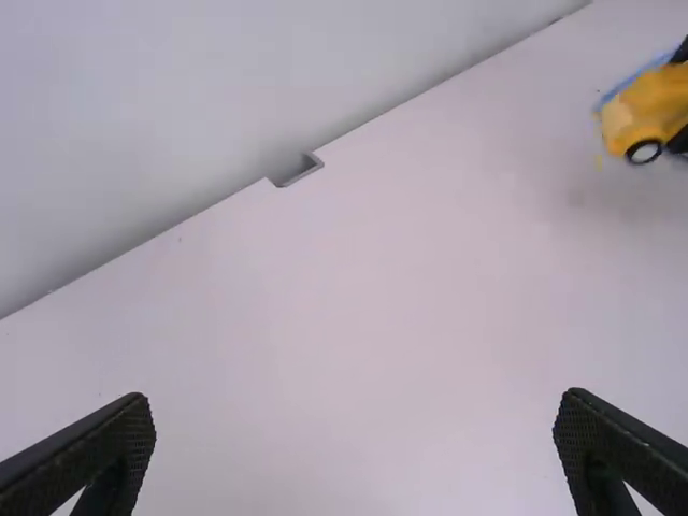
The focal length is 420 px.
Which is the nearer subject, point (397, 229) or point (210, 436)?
point (210, 436)

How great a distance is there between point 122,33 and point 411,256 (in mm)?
311

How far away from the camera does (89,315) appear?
38.7 centimetres

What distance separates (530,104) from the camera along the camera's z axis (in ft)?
1.84

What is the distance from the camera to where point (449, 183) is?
47.5 cm

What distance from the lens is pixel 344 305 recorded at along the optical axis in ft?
1.26

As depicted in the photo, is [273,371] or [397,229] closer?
[273,371]

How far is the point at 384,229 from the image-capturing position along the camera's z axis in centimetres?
43.7

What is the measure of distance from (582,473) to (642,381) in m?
0.31

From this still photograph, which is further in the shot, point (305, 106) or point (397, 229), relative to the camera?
point (305, 106)

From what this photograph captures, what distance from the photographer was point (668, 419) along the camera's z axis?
1.028 ft

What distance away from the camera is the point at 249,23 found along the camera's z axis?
393mm

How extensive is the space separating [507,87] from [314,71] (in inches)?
11.38

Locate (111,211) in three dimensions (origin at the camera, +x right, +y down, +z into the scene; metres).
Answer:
(-0.244, -0.051, 0.420)

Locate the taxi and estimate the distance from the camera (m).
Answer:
(644, 116), 0.329 m

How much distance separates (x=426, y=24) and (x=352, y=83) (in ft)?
0.42

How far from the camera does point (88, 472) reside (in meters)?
0.07

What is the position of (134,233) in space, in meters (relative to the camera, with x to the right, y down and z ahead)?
(-0.237, -0.031, 0.453)
